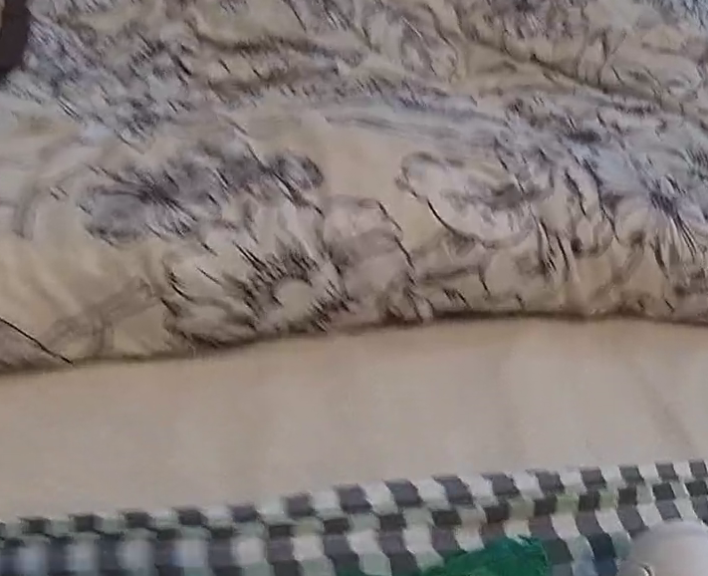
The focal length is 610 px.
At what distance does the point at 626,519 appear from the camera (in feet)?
0.670

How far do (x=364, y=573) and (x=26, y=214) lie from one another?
0.759 feet

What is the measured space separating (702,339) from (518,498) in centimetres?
20.9

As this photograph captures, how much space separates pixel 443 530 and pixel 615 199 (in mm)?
209

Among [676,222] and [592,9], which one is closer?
[676,222]

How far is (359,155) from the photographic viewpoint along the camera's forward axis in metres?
0.309

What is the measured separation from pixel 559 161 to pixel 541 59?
24.7 cm

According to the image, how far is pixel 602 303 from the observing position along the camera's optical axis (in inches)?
12.67

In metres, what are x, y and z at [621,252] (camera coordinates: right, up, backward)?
(0.142, 0.025, -0.307)

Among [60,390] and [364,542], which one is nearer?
[364,542]

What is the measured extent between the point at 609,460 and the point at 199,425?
17.6cm

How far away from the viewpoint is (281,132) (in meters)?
0.340

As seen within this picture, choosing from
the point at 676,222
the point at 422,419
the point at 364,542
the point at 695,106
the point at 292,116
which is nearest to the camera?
the point at 364,542

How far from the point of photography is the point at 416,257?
11.25 inches

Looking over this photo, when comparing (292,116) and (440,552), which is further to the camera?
(292,116)

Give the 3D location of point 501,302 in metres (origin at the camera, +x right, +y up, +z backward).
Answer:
(0.075, -0.005, -0.309)

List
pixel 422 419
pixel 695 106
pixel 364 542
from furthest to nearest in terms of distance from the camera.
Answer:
1. pixel 695 106
2. pixel 422 419
3. pixel 364 542

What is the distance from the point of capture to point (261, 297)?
0.276 meters

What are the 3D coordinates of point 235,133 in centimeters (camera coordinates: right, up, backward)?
(-6.6, 9.2, -34.8)

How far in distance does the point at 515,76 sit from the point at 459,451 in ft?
1.269

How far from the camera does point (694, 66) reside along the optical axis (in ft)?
1.604

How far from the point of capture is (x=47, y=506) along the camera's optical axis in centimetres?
19.8

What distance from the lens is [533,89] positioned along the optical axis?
0.478 metres
